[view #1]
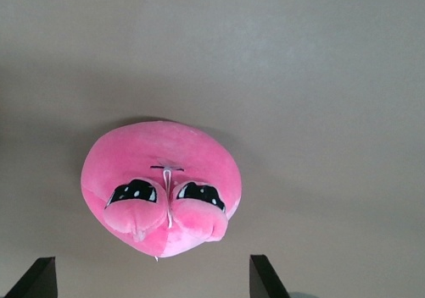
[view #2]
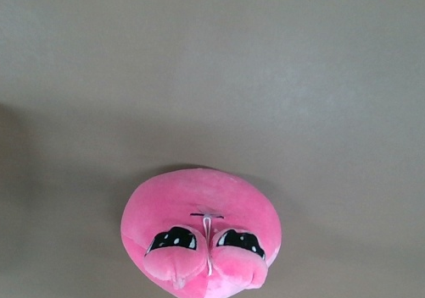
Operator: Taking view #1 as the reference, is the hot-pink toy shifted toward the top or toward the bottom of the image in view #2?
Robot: Toward the bottom
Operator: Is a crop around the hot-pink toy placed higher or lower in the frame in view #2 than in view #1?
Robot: Lower
